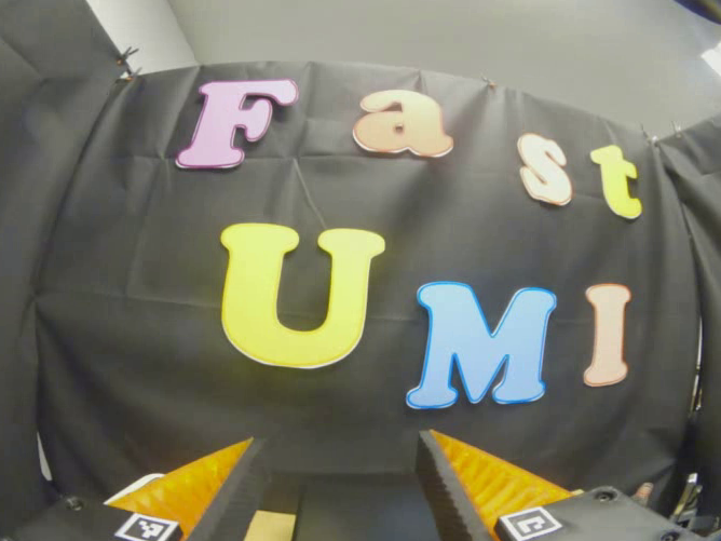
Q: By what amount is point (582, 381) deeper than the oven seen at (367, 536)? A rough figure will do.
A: 35 cm
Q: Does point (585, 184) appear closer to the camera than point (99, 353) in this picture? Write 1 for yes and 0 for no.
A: 0
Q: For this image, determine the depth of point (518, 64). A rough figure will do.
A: 193 cm
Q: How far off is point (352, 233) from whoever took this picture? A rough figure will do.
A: 77 cm
